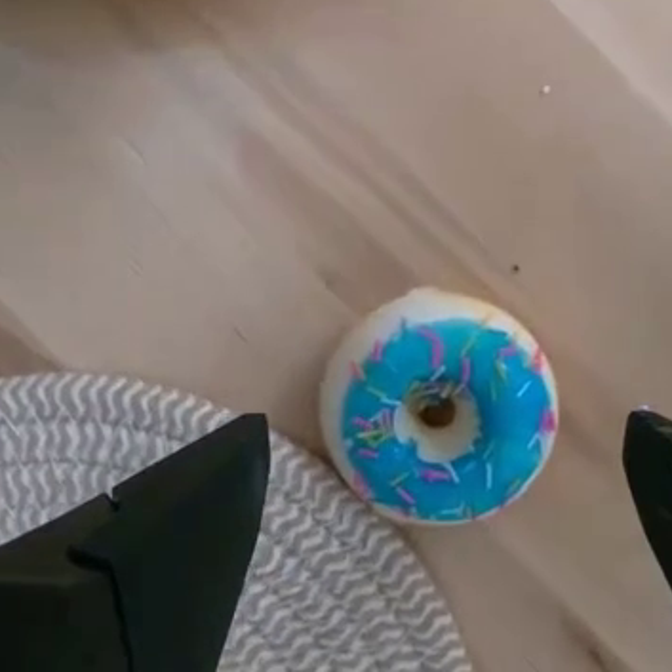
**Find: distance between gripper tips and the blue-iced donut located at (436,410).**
Close to 2.1 centimeters.

